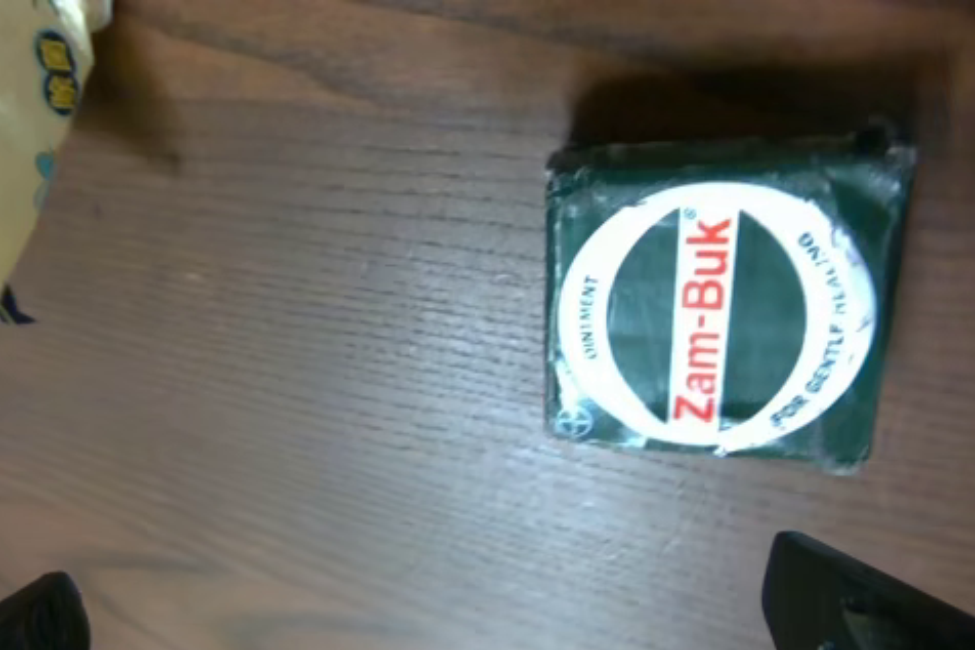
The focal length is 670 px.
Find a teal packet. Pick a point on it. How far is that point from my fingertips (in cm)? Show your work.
Where the fingertips would meet: at (402, 610), depth ≈ 9.5 cm
Teal packet: at (726, 242), depth ≈ 12.1 cm
Forward = object depth - fingertip depth = 12.1 - 9.5 = 2.6 cm
Right of the fingertips ≈ 5.9 cm
Down from the fingertips ≈ -5.7 cm
Total distance = sqrt(forward^2 + right^2 + down^2) = sqrt(2.6^2 + 5.9^2 + (-5.7)^2) = 8.6 cm
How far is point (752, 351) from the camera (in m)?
0.127
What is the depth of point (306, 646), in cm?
27.2
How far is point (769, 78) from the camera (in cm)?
12.7
